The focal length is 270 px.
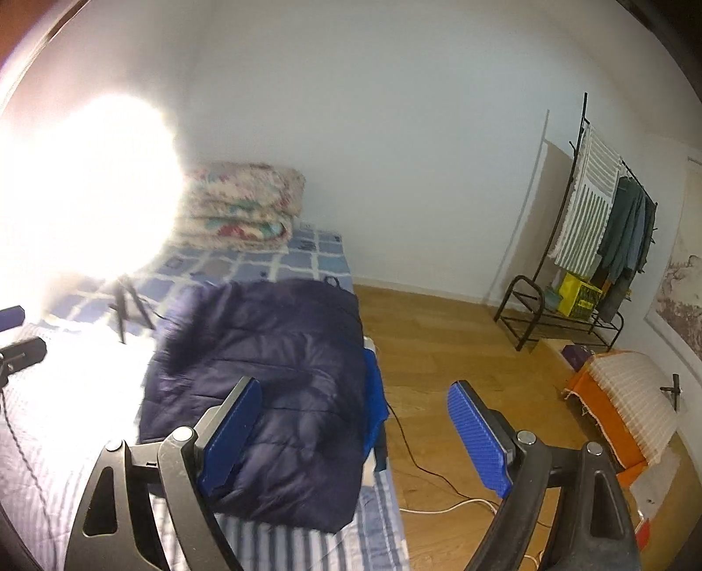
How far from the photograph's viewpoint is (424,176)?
1.292 meters

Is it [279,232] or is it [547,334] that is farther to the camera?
[547,334]

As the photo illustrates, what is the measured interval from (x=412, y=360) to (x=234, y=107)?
4.837 feet

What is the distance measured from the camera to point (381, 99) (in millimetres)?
1057

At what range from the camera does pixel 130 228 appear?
1.201 ft

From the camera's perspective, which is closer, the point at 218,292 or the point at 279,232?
the point at 218,292

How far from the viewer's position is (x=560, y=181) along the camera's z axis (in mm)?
1289

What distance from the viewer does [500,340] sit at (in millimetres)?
1424

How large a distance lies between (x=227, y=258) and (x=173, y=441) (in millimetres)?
911

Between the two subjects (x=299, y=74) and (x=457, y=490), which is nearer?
(x=457, y=490)

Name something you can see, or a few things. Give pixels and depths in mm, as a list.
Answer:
- clothes rack [542, 310]: 1223 mm

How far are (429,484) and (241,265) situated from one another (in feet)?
2.927

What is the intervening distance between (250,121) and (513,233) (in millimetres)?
1676

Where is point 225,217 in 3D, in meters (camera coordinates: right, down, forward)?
(-0.458, -0.315, 0.897)

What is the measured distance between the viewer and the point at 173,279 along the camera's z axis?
68.8 cm

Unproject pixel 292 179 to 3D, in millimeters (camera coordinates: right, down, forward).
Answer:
(-229, -496, 1002)

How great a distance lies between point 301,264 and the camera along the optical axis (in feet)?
3.047

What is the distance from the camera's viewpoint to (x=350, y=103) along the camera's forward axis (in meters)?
1.062
